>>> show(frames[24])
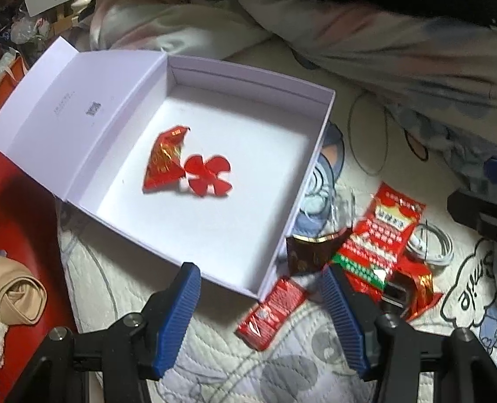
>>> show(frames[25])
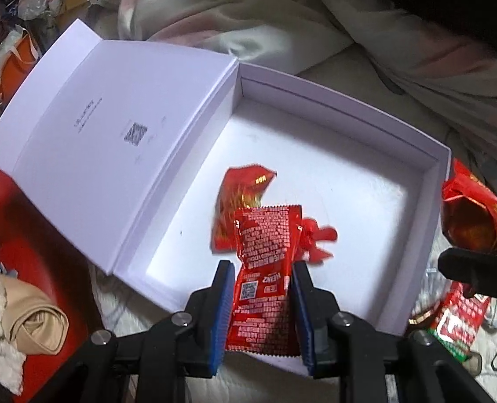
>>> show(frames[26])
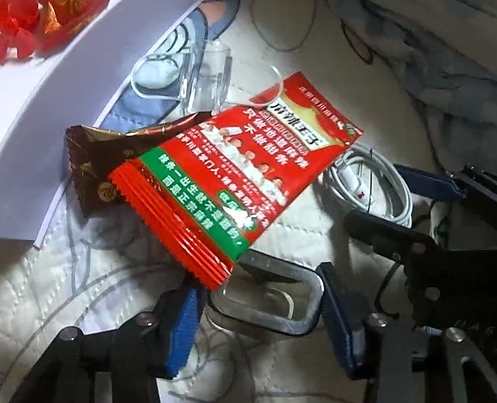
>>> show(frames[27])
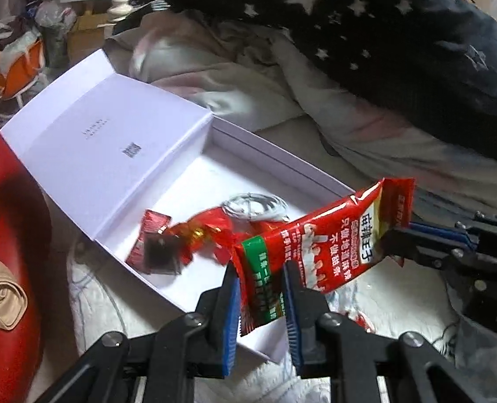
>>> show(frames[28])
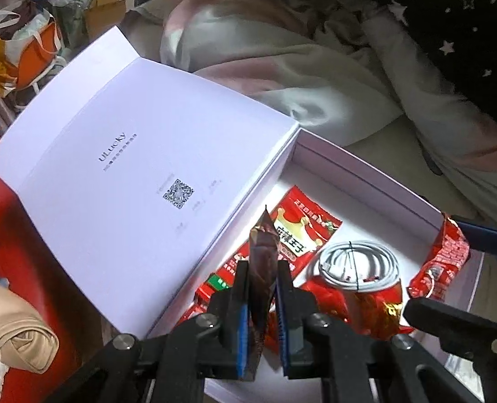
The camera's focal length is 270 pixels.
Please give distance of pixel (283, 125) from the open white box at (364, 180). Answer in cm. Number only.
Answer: 8.9
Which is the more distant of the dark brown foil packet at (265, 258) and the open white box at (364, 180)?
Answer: open white box
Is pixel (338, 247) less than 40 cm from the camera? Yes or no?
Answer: yes
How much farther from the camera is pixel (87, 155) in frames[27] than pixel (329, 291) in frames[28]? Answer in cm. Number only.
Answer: 8.6
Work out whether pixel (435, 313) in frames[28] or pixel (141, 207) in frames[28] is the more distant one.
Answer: pixel (141, 207) in frames[28]
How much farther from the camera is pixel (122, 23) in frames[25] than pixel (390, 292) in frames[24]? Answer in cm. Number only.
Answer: 5.5
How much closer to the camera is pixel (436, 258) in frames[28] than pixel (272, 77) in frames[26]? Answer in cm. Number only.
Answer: 4.1
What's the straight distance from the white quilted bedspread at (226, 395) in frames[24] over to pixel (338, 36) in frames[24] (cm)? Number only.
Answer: 41.9
